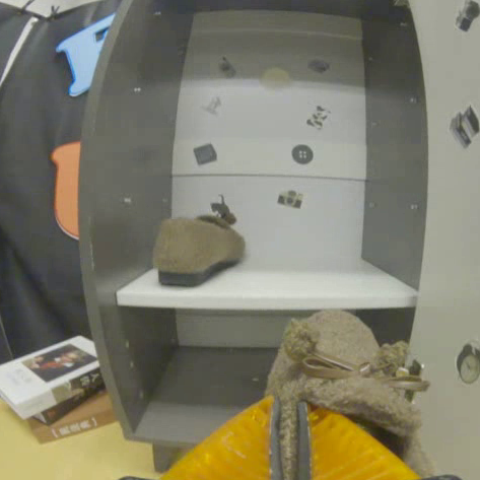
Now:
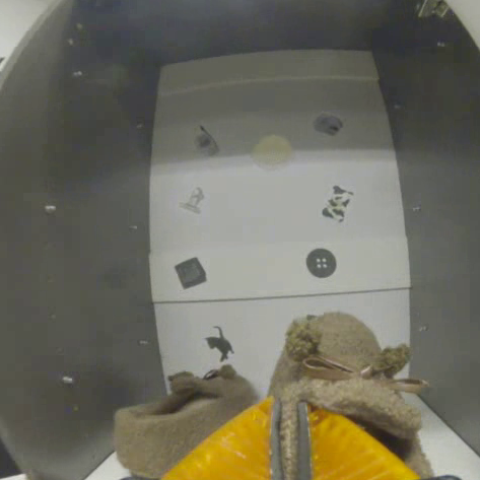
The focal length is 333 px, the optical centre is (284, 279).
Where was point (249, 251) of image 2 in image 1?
[250, 143]
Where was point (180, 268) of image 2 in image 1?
[197, 150]
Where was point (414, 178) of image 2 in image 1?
[376, 107]
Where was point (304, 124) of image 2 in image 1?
[301, 63]
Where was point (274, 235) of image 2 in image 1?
[270, 134]
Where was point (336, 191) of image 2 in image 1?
[318, 109]
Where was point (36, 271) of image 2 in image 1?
[126, 124]
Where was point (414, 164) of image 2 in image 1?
[377, 98]
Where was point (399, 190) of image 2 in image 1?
[364, 114]
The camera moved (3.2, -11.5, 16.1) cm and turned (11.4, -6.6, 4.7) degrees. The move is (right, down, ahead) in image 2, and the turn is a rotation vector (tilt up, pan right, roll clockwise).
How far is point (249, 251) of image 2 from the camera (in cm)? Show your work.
Match in image 1: (250, 143)
Lens distortion: too large to triangulate
Depth ≈ 41.3 cm
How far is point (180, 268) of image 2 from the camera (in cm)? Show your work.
Match in image 1: (197, 150)
Lens distortion: too large to triangulate
Depth ≈ 41.3 cm
